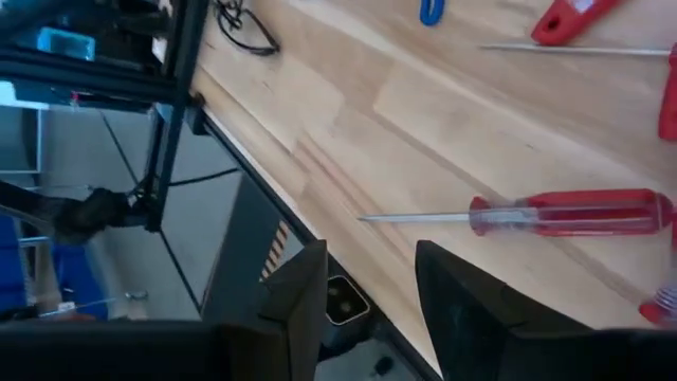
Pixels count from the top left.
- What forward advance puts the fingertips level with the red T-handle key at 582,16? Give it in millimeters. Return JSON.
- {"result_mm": 104}
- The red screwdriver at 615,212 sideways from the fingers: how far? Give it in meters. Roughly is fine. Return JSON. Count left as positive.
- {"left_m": -0.13}
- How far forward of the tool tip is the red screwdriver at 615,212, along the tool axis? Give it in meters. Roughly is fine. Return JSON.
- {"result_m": 0.06}
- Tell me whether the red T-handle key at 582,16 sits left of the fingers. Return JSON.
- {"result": false}
